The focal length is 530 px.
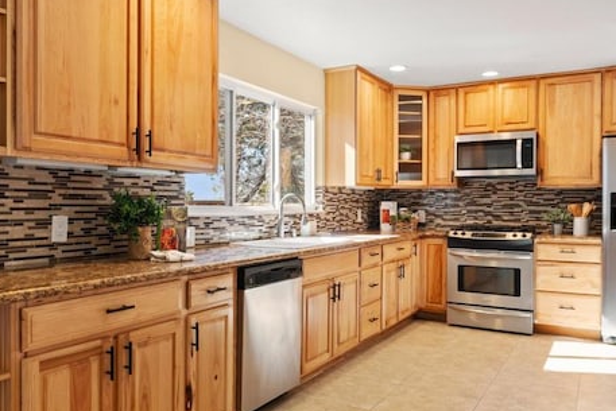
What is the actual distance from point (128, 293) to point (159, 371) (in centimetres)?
38

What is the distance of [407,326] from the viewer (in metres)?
5.04

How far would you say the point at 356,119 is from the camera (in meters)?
4.70

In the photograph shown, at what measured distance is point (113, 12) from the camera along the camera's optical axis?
2.34m

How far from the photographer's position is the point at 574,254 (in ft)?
15.2

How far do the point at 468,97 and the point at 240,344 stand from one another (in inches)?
148

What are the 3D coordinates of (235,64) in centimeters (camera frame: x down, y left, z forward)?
(-97, 50, 361)

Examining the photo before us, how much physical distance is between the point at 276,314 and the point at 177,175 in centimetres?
102

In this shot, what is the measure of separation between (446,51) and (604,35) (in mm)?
1080

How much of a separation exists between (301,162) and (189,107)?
1970 millimetres

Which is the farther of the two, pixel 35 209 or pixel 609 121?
pixel 609 121

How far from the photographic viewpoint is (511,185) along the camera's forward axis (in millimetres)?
5468

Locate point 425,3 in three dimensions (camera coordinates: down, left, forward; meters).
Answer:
(-1.21, -0.70, 3.20)

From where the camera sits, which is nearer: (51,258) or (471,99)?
(51,258)

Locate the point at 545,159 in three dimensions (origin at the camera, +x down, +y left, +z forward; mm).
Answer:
(-425, -2201, 4981)

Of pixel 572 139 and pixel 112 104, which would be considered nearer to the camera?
pixel 112 104

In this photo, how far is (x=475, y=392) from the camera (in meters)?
3.29

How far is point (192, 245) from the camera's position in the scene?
121 inches

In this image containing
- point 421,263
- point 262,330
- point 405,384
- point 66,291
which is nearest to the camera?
point 66,291

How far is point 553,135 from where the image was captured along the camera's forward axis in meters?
4.95

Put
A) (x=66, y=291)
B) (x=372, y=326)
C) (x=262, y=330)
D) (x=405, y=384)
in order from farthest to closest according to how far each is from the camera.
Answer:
(x=372, y=326) > (x=405, y=384) > (x=262, y=330) > (x=66, y=291)

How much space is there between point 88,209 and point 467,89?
158 inches

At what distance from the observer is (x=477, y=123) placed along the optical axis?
17.4 ft
